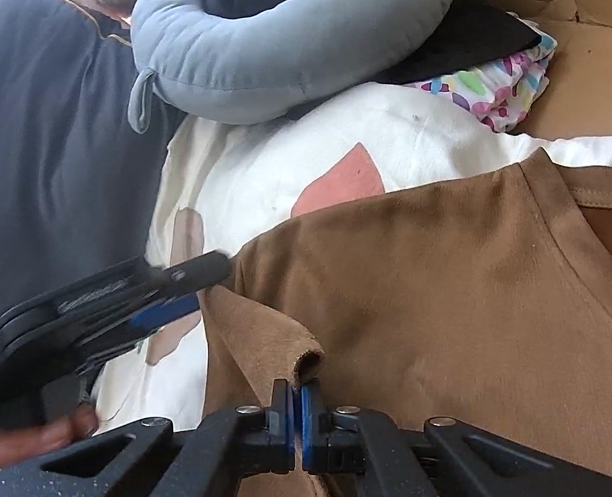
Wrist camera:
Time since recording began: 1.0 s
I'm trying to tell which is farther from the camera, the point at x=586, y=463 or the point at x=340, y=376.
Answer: point at x=340, y=376
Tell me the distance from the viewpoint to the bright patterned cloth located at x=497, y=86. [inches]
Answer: 11.1
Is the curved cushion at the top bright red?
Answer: No, it's light grey-blue
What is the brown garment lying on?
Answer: A white cloth with printed shapes
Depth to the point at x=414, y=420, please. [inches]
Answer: 7.6
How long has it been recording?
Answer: It has been recording for 1.0 s.
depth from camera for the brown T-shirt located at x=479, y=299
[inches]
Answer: 8.0
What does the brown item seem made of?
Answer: Soft fabric
